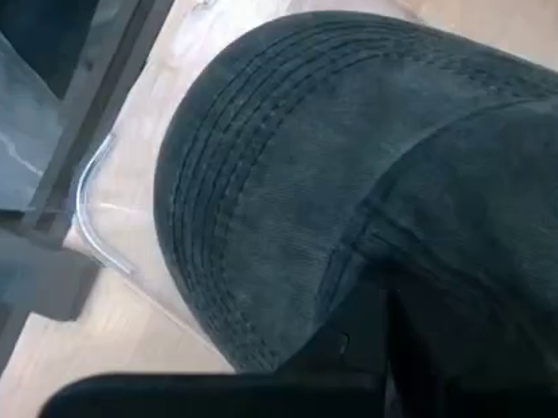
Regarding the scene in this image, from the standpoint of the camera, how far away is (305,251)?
106mm

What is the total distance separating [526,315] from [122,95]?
0.155 meters

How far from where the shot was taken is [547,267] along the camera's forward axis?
0.261ft

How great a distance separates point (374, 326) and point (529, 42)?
126 mm

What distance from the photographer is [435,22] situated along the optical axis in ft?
0.482

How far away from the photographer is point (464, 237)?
0.086m

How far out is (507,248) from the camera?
82 mm

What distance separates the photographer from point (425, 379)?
0.211 ft

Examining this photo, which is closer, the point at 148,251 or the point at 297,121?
the point at 297,121

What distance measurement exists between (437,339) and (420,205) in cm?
3.6

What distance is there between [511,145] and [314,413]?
0.080 m

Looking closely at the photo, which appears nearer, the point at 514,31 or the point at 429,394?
the point at 429,394

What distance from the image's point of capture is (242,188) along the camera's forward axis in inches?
4.56

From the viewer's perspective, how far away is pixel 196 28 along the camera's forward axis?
0.547 feet

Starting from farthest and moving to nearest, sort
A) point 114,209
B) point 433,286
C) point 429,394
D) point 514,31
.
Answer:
1. point 114,209
2. point 514,31
3. point 433,286
4. point 429,394

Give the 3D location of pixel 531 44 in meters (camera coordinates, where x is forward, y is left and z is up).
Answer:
(0.139, -0.088, 0.058)

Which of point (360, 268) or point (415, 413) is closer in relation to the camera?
point (415, 413)

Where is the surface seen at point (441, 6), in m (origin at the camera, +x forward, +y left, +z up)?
(0.147, -0.058, 0.073)

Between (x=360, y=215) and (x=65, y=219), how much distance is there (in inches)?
4.95

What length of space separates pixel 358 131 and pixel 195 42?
0.293 ft

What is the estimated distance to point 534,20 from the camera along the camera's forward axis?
139 mm

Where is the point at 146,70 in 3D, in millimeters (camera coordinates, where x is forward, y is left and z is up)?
(170, 49, 52)

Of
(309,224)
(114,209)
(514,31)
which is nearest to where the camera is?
(309,224)
